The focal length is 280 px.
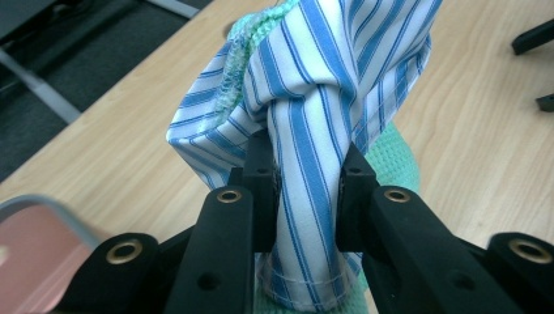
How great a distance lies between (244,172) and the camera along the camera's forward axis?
0.082 metres

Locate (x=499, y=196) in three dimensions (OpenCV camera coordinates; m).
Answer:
(0.201, 0.036, 0.254)

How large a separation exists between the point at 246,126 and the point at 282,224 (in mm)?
42

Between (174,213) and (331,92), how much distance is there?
0.244 meters

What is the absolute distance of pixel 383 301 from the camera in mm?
69

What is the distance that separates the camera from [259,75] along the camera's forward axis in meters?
0.091

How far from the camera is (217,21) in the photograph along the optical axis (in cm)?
41.1

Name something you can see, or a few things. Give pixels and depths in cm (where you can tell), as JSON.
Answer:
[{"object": "green knitted cloth", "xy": [395, 162]}, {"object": "striped cloth", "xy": [307, 196], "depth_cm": 8.4}]

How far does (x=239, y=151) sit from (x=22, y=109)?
154.0 cm

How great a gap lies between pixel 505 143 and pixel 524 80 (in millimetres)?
89

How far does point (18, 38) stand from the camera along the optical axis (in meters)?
1.426

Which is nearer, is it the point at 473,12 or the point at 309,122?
the point at 309,122

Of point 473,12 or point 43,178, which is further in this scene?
point 473,12

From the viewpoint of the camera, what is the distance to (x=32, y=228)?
275mm

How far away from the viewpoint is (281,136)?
87 millimetres

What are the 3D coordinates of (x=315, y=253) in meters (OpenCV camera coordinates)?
(0.011, 0.028, 0.084)

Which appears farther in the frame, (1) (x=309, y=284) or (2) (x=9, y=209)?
(2) (x=9, y=209)

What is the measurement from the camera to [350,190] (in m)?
0.081
